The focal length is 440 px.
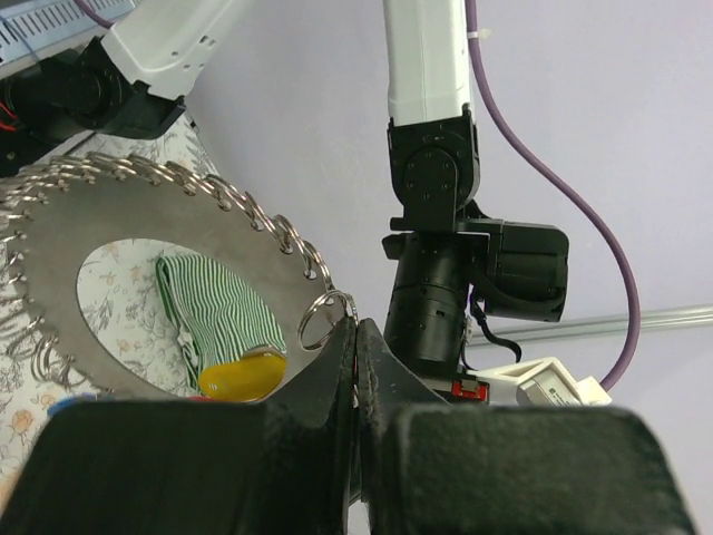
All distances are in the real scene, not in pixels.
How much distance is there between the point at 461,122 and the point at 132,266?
0.426 metres

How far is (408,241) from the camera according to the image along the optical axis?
0.330 metres

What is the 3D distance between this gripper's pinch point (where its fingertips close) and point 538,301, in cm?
18.9

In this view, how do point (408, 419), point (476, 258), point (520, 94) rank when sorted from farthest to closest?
point (520, 94)
point (476, 258)
point (408, 419)

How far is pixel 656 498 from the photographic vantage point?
3.0 cm

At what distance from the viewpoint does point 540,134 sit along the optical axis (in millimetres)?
680

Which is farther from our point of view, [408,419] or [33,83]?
[33,83]

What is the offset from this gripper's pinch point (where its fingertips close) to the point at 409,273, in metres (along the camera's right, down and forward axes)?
(0.035, -0.018, 0.161)

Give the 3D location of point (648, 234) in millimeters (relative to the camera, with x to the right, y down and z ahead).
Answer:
(516, -68, 772)

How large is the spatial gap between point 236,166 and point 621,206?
0.681 metres

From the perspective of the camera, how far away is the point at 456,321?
0.957 feet

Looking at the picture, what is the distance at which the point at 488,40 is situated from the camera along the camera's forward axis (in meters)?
0.601

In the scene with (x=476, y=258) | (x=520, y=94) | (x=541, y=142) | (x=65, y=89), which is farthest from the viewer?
(x=541, y=142)

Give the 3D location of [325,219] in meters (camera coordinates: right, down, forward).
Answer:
(-0.067, -0.104, 0.849)

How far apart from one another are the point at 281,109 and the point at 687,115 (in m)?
0.616

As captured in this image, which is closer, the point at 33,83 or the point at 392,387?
the point at 392,387

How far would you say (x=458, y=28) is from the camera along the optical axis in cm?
27.9

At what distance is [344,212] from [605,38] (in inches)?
18.98

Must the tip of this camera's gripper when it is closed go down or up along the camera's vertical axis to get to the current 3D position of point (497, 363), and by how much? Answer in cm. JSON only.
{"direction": "down", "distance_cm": 18.1}

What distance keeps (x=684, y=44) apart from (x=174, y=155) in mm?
713

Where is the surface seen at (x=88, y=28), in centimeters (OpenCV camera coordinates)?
(-32.3, -29.0, 51.2)

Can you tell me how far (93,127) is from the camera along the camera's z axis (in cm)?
37.7

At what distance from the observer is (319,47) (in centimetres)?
64.1

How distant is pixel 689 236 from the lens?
0.764 meters

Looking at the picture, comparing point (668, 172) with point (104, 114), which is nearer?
point (104, 114)

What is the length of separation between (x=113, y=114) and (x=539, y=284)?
0.369 m

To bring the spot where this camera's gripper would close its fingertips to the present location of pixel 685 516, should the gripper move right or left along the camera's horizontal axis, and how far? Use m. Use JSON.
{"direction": "right", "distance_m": 0.023}
